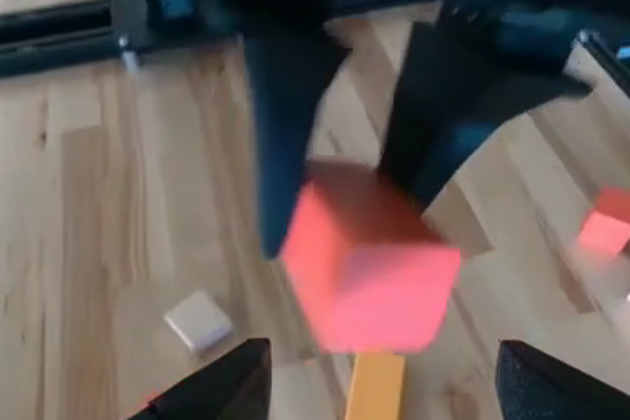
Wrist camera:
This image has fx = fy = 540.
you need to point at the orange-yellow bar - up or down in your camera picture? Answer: In the picture, down.
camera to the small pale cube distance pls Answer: About 33.7 centimeters from the camera.
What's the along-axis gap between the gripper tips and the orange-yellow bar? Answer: Approx. 16.5 centimeters.
